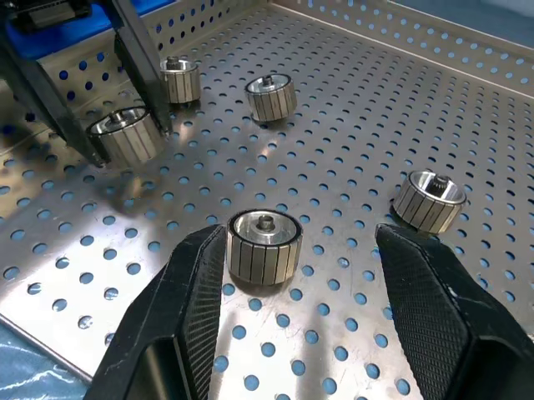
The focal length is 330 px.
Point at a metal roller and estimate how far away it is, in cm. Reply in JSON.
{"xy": [429, 202], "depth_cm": 18.4}
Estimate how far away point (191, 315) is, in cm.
6.5
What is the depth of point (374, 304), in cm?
16.5
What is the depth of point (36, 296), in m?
0.144
